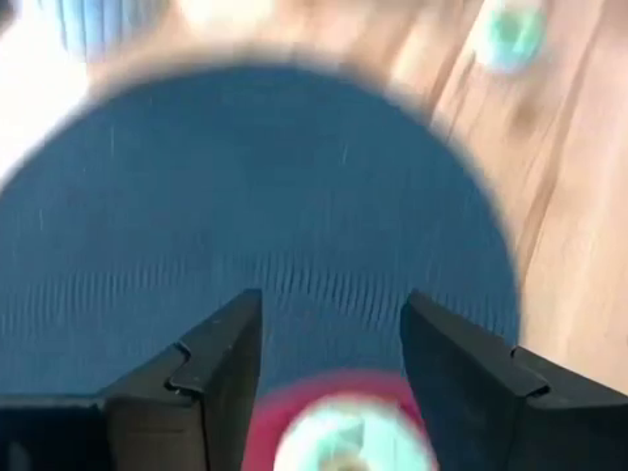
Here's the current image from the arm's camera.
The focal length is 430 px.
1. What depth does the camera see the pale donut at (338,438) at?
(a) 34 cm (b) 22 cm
b
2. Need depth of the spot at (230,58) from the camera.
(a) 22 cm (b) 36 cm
b
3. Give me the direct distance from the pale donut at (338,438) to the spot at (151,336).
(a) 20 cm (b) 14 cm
b
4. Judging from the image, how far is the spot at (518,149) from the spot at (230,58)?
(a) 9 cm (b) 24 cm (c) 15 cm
b
